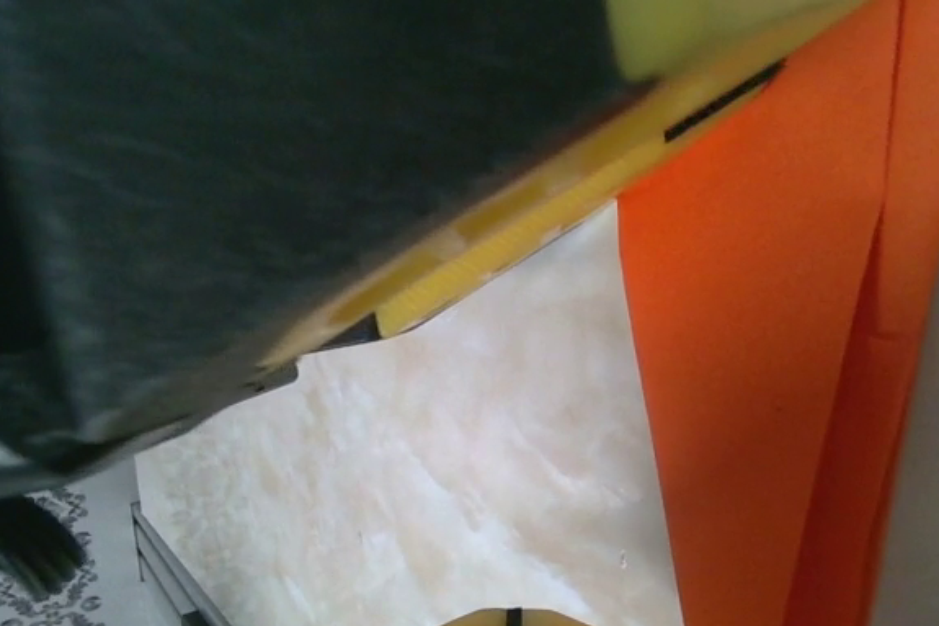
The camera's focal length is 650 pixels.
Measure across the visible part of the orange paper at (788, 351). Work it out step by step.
Real span ≈ 4.0 cm
Edge pixels: (633, 315), (911, 380)
Span in pixels = sqrt((911 - 633)^2 + (380 - 315)^2) = 285 px
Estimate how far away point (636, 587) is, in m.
0.109
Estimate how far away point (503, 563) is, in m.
0.138
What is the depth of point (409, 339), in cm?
15.6
